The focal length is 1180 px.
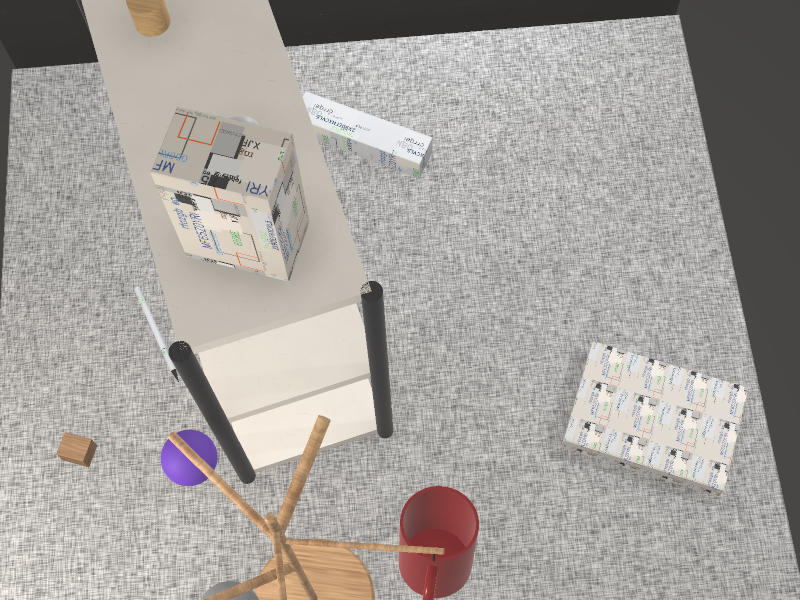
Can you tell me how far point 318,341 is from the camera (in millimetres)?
1264

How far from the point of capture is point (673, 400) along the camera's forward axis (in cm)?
143.5

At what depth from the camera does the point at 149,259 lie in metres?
1.556

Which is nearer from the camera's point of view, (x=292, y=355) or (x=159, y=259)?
(x=159, y=259)

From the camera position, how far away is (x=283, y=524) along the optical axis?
40.07 inches

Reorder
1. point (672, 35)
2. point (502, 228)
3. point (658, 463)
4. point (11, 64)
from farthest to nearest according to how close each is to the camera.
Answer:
point (11, 64)
point (672, 35)
point (502, 228)
point (658, 463)

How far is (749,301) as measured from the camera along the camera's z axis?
2.223m

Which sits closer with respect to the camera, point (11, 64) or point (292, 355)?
point (292, 355)

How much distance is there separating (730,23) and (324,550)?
159.0 cm

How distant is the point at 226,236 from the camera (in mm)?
1003

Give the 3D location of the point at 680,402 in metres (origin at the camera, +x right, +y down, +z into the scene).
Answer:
(0.341, 0.125, 1.434)

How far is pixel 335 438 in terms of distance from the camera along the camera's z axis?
144.1 cm

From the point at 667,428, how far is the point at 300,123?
0.607 metres

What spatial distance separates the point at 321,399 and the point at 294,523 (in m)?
0.155

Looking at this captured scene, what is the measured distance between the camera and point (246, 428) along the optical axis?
4.750 feet

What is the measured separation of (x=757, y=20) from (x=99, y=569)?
178.4 centimetres

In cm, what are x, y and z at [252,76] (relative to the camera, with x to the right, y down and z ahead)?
(-14.3, -21.7, 114.5)
